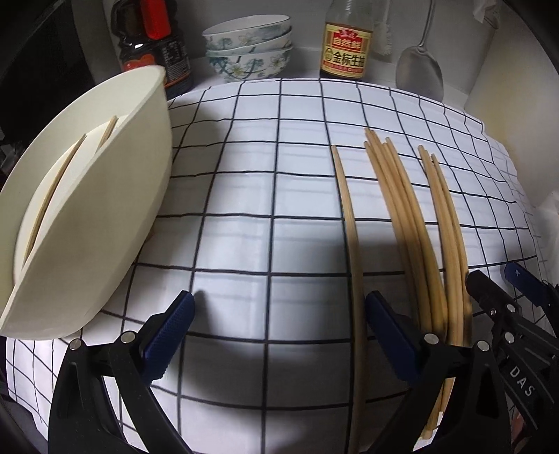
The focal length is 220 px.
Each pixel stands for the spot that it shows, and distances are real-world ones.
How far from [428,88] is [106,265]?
0.41 m

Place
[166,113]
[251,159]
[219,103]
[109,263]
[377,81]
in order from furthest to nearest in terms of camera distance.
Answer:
[377,81], [219,103], [251,159], [166,113], [109,263]

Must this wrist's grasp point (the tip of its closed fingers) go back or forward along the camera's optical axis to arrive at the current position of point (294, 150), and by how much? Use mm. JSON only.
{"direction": "forward", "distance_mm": 42}

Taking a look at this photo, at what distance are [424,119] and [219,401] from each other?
34.5 cm

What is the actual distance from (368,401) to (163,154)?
0.20 meters

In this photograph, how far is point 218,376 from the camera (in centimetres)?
9.3

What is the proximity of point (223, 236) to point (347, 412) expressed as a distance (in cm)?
13.2

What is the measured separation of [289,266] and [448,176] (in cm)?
19.1

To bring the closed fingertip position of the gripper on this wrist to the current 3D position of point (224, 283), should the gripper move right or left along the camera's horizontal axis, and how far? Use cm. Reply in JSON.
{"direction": "left", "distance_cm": 3.2}

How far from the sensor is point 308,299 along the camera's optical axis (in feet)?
0.38

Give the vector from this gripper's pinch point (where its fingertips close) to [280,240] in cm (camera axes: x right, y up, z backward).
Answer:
(0.1, 3.1, -0.3)

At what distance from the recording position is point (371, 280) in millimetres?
120

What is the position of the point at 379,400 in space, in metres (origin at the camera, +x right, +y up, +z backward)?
(0.057, -0.095, -0.085)

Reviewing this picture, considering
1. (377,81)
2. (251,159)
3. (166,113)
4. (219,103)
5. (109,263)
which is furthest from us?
(377,81)

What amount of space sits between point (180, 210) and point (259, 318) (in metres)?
0.09

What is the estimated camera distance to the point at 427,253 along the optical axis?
12.3 cm

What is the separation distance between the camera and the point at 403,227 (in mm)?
134

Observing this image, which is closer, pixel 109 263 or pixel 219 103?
pixel 109 263

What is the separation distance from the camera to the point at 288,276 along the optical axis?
4.84 inches

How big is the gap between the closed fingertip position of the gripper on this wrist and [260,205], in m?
0.06

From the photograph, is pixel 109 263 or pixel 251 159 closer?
pixel 109 263

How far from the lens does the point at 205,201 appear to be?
0.483ft

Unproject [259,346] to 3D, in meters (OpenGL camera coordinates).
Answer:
(-0.011, -0.061, -0.103)

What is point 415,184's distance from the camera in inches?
6.23

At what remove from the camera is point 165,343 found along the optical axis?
0.07 meters

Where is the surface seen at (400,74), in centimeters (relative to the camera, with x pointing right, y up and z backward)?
(17.8, 23.5, -21.2)

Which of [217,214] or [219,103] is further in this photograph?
[219,103]
